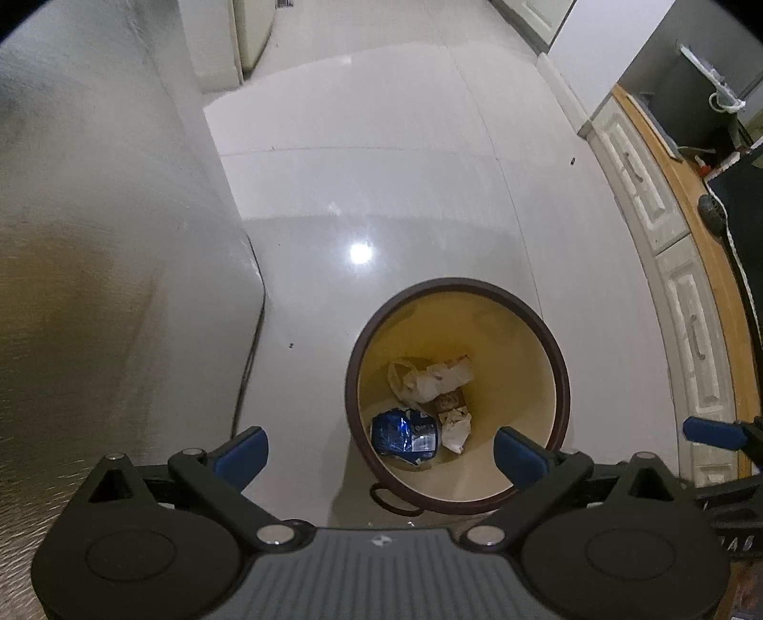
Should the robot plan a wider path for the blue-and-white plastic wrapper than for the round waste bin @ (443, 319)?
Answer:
No.
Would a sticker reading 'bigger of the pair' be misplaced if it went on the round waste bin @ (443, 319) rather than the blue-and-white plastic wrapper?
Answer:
No.
